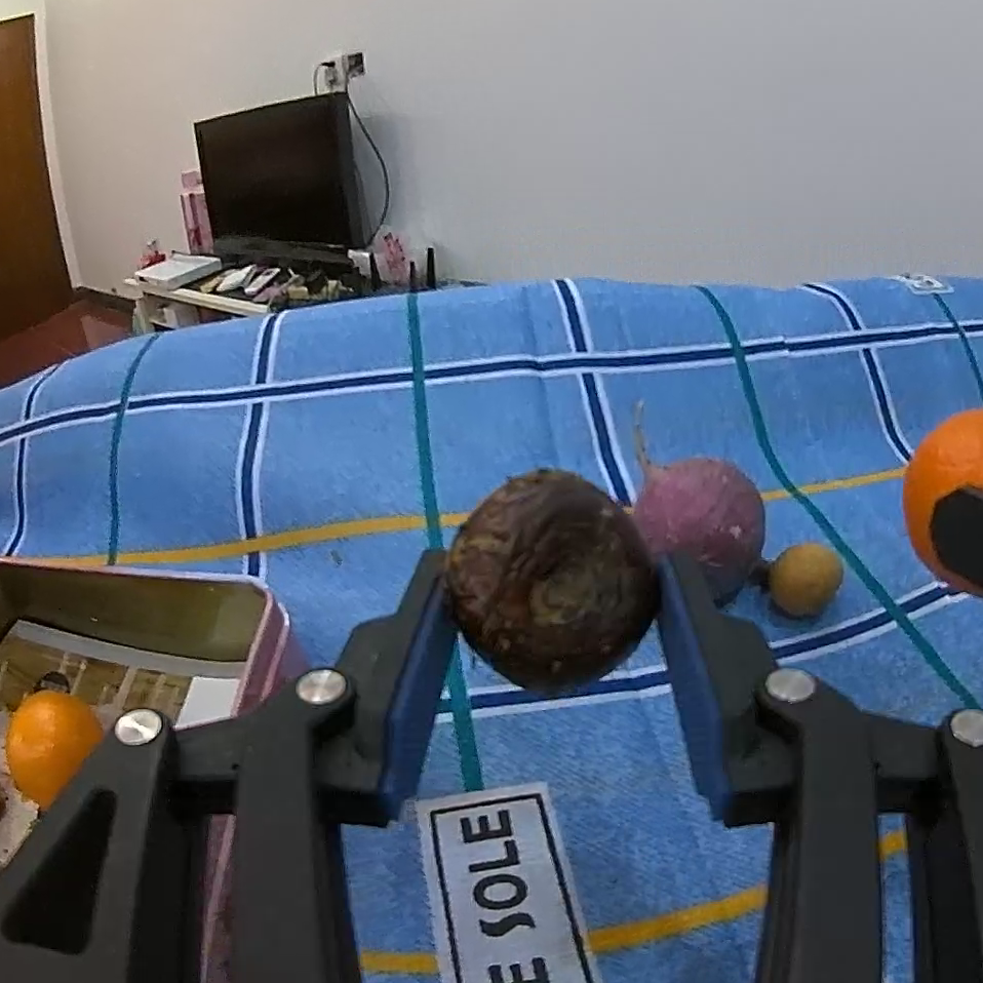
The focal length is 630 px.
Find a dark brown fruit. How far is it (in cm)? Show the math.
Location: (554, 589)
Edge pixels: (477, 507), (625, 656)
Size in pixels = √((625 − 477)² + (656 − 507)²) = 210 px
Real size ≈ 3.7 cm
Distance from the camera = focal length × real size ÷ size in pixels = 630 × 3.7 ÷ 210 = 11.1 cm
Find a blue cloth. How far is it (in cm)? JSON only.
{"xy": [275, 432], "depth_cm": 25.9}
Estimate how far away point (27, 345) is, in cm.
271.5
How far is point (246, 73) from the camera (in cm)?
171.3
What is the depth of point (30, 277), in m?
2.90
